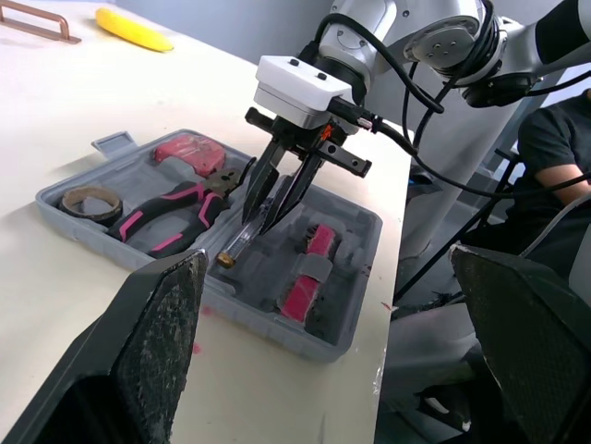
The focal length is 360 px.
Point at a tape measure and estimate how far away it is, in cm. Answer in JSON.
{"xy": [189, 151], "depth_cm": 34.3}
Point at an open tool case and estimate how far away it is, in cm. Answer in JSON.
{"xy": [268, 319], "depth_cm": 21.7}
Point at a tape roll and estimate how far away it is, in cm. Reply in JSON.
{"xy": [91, 202], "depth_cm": 24.5}
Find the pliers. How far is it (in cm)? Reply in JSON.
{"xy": [160, 205], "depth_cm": 26.9}
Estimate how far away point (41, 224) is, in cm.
23.0
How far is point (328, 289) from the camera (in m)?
0.266
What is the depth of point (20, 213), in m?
0.231
